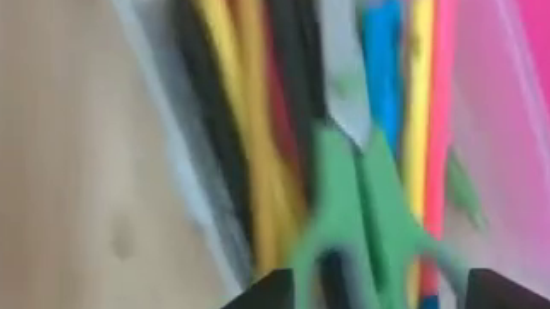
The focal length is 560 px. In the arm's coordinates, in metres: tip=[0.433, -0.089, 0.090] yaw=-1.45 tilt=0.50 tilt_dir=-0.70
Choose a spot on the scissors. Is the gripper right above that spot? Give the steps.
Scissors: at (364, 227)
Going straight down, the gripper lands at: (274, 248)
Offset right in the picture ≈ 0.029 m
Offset up in the picture ≈ 0.006 m
Picture right, in the arm's axes = (cos(yaw), sin(yaw)) = (cos(-1.45), sin(-1.45)) = (0.121, -0.993)
Picture up, in the arm's axes = (-sin(yaw), cos(yaw)) = (0.993, 0.121)
Move = offset right × picture right + offset up × picture up = 0.029 × (0.121, -0.993) + 0.006 × (0.993, 0.121) = (0.009, -0.028) m
Goal = tip + move = (0.433, -0.089) + (0.009, -0.028) = (0.442, -0.117) m
Length of the move = √(0.009² + (-0.028)²) = 0.029 m
Lined up (within 0.02 m)? 0.029 ≥ 0.02, so no
